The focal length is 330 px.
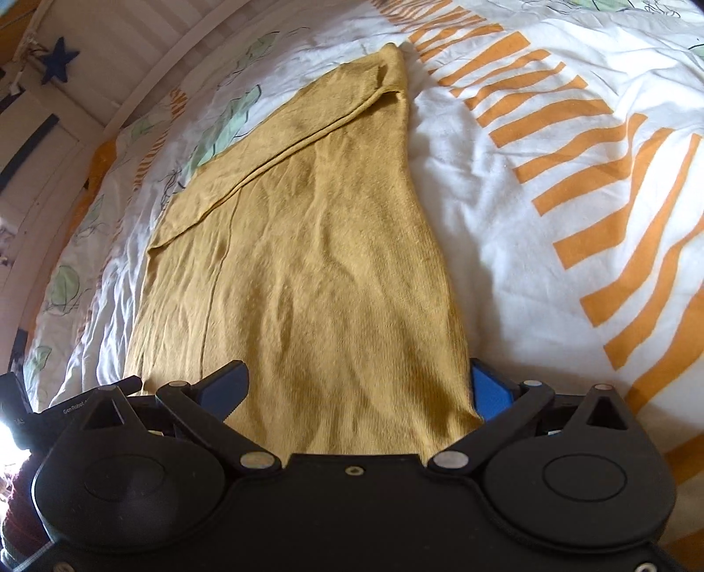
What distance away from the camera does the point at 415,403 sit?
0.132 m

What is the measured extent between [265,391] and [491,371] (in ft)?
0.409

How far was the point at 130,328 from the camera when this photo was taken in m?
0.363

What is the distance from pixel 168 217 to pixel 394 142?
37.2 centimetres

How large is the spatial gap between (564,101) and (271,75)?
1.723 ft

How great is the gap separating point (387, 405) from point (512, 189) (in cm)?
12.7

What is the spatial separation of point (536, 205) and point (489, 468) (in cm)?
13.7

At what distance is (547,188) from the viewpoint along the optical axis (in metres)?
0.145

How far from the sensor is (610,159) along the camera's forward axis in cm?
12.7

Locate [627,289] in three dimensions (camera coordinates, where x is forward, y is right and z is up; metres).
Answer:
(0.104, 0.114, 0.000)

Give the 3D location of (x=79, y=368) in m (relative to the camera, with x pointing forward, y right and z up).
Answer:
(0.397, -0.470, -0.135)

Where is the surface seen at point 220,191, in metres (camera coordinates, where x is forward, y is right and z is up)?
(0.350, -0.160, 0.114)

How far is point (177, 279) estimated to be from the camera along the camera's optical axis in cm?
32.8

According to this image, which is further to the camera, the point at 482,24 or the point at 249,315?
the point at 482,24

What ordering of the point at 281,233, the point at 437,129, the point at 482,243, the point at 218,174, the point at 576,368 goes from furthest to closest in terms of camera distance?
the point at 218,174, the point at 281,233, the point at 437,129, the point at 482,243, the point at 576,368

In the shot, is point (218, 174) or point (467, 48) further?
point (218, 174)

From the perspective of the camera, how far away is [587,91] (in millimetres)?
153

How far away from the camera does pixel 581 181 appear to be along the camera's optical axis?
134 millimetres

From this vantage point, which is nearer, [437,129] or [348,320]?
[348,320]

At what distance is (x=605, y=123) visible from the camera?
0.452 ft

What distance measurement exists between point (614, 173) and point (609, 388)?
4.65 inches

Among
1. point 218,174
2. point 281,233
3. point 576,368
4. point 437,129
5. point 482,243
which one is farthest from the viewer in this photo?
point 218,174

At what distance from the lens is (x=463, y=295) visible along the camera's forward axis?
14.6 centimetres
